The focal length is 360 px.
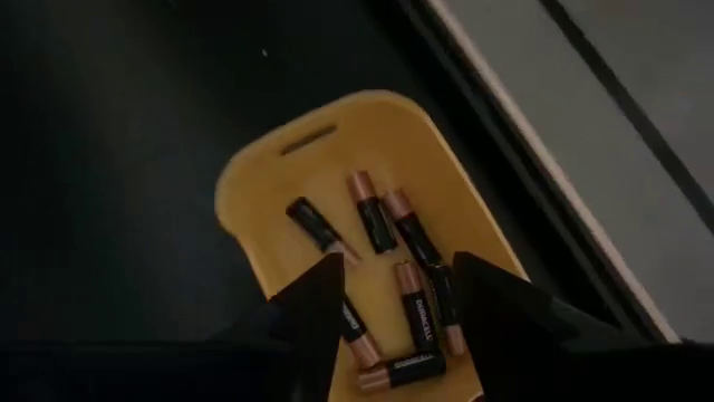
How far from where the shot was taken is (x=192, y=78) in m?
0.224

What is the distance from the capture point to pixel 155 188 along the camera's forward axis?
0.687 ft

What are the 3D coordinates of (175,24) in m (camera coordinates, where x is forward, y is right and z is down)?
(0.230, -0.118, -0.114)

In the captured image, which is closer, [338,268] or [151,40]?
[338,268]

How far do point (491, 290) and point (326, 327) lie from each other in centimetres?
3.8

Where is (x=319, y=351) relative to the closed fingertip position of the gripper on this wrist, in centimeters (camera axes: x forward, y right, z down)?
(-3.2, -1.9, 1.3)

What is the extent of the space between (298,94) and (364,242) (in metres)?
0.103

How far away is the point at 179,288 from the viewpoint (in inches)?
7.90

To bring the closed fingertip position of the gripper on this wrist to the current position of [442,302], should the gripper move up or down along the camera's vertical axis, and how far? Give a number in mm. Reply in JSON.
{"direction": "down", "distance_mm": 37}

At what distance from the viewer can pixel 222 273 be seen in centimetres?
20.5

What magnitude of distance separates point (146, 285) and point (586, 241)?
25.9 centimetres

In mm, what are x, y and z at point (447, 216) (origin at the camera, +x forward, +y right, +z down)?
(188, 45, 7)

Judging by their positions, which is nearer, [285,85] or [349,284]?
[349,284]

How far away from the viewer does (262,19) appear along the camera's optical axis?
0.780 feet

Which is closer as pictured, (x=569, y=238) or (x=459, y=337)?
(x=459, y=337)

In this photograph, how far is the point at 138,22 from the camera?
0.227m

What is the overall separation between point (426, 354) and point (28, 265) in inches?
8.70

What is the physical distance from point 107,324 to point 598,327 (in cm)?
22.4

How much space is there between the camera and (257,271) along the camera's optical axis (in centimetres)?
16.8

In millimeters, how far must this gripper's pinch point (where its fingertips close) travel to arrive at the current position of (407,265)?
99

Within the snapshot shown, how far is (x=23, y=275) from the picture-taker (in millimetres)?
192

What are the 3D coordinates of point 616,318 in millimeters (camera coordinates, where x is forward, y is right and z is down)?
(217, 155, 70)

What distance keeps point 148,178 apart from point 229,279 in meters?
0.076

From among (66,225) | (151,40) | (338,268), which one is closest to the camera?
(338,268)

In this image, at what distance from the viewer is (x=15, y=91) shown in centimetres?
21.0

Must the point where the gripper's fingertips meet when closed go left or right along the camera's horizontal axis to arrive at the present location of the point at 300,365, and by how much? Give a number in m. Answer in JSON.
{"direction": "left", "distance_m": 0.021}

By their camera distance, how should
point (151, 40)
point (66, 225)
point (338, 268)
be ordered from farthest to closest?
point (151, 40) → point (66, 225) → point (338, 268)
